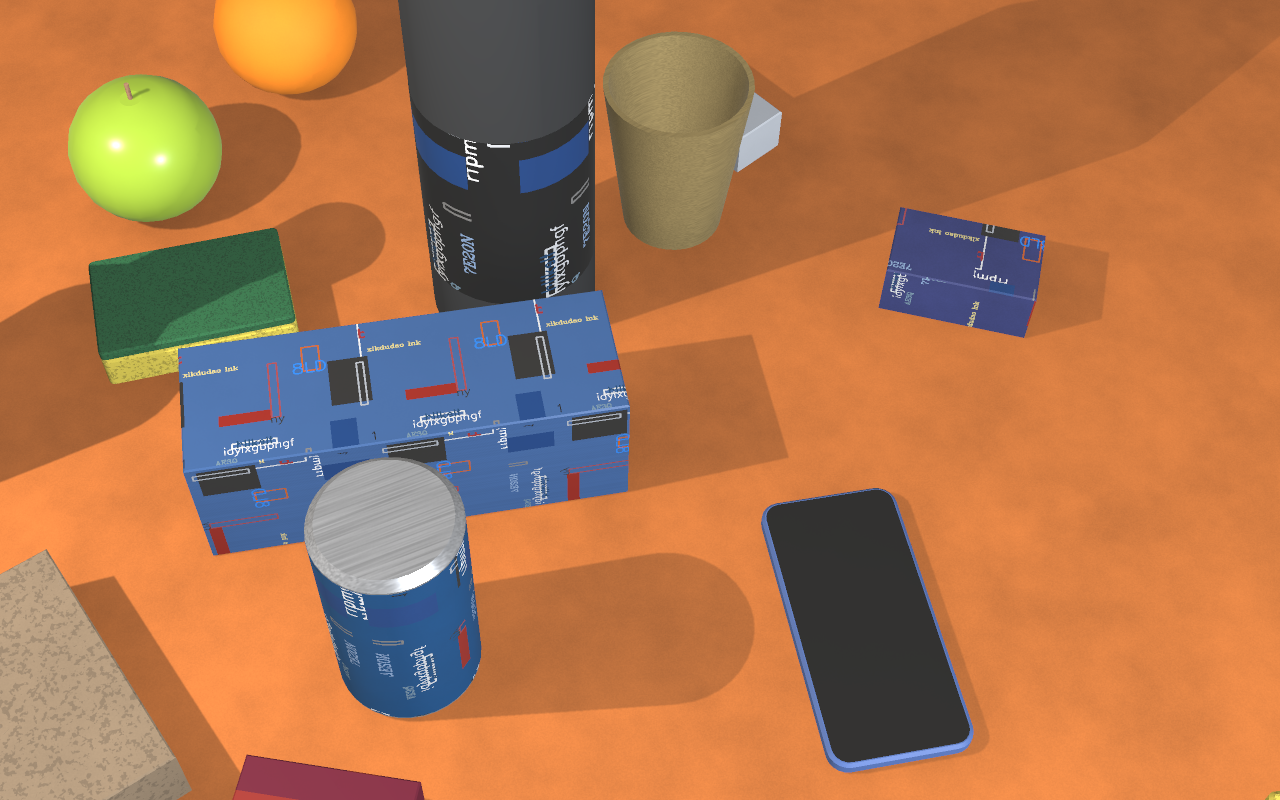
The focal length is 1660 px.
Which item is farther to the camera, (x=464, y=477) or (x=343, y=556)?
(x=464, y=477)

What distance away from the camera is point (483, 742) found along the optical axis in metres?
0.750

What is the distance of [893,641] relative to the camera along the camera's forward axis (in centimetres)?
77.6

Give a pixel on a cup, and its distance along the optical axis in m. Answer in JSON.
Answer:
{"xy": [676, 166], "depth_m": 0.861}

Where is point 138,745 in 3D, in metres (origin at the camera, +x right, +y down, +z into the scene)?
(-0.214, 0.147, 0.707)

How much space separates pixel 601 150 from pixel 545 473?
249 mm

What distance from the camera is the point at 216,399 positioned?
76.9cm

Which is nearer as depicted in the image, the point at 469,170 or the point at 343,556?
the point at 343,556

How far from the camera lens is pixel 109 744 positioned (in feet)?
2.319

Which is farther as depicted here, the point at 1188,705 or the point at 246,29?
the point at 246,29

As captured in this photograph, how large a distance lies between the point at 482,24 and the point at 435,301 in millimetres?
232

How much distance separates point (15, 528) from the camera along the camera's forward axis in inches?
31.94

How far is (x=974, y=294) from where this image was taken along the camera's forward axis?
0.877m

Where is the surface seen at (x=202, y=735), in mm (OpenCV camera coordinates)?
(-198, 152, 749)

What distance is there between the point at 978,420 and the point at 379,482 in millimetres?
335

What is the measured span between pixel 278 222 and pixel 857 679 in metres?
0.416

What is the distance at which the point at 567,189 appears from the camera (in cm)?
80.0

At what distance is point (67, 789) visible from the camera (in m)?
0.695
